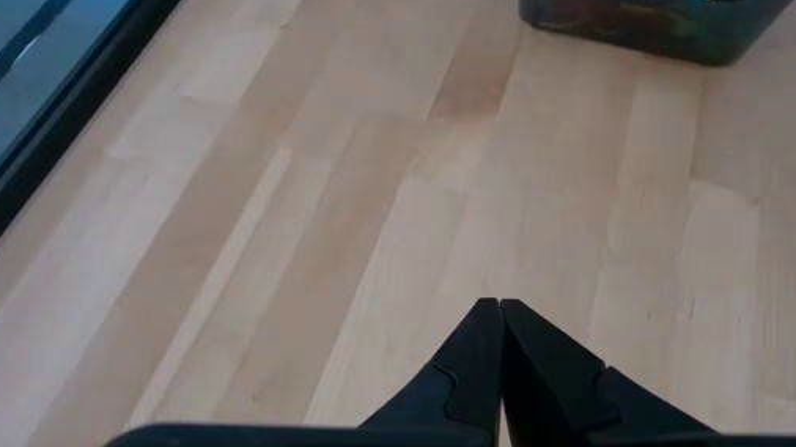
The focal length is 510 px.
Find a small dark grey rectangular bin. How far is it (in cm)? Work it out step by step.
Position in the image: (659, 22)
Endpoints: (519, 5), (785, 5)
Apparent size = 785 − 519 = 266 px
Real size ≈ 18.3 cm
Distance = focal length × real size / apparent size = 510 × 18.3 / 266 = 35.1 cm
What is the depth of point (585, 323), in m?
0.30
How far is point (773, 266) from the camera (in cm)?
31.8
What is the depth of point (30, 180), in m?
0.34
